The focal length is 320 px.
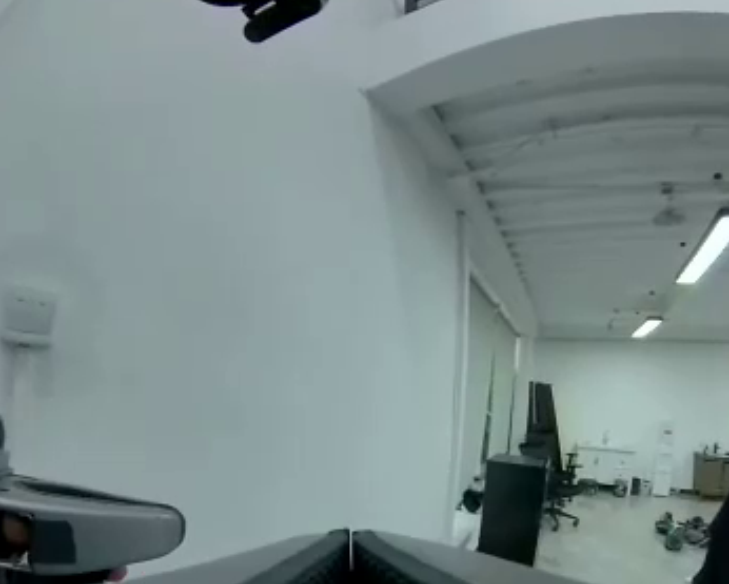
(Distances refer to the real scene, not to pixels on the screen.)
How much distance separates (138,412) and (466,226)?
7.079ft

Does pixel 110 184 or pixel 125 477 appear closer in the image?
pixel 125 477

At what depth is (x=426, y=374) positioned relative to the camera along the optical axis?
4.982 ft

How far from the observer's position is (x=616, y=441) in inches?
156.49

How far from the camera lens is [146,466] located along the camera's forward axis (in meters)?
0.46

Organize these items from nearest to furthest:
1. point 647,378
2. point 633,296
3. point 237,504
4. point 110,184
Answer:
point 110,184
point 237,504
point 633,296
point 647,378

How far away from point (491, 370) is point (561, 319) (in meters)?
2.30

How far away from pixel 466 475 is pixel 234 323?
2945 mm

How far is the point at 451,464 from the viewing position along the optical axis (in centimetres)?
172.5

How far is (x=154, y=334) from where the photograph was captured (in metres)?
0.54

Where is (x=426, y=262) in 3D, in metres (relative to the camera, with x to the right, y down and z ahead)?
(0.314, -0.154, 1.642)

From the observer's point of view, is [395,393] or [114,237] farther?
[395,393]

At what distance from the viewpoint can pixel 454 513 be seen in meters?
1.69

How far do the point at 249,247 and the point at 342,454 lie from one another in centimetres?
68.6

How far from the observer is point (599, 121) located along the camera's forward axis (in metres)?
1.47

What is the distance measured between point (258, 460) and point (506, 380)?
4354mm

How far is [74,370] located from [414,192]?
1.53m

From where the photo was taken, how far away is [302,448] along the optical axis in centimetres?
79.7

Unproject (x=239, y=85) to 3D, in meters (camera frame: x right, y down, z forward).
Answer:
(-0.320, -0.565, 0.789)

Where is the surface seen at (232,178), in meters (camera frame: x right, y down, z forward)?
(-0.310, -0.284, 0.745)

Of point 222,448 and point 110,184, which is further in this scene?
point 222,448

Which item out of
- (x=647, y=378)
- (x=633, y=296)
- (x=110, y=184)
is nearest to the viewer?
(x=110, y=184)

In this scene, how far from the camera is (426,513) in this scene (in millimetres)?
1423
